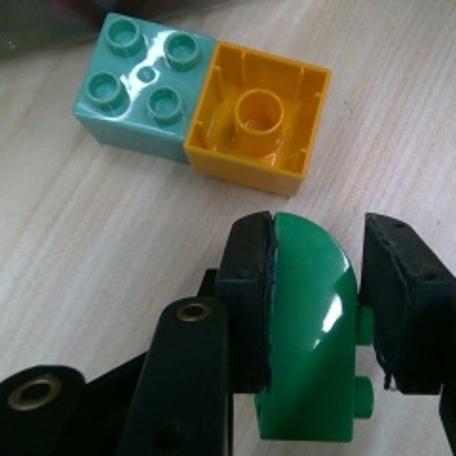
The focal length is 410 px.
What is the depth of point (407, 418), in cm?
11.8
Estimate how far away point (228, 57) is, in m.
0.109
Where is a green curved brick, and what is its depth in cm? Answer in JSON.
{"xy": [318, 396], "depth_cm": 8.8}
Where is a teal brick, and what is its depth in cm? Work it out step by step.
Position in the image: (145, 78)
Opposite edges: (88, 73), (199, 100)
Size in the image = √((199 − 88)² + (100 − 73)²) = 114 px
Actual size ≈ 2.8 cm
Distance from the camera = focal length × actual size / size in the image = 410 × 2.8 / 114 = 10.1 cm
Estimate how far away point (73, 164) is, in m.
0.124
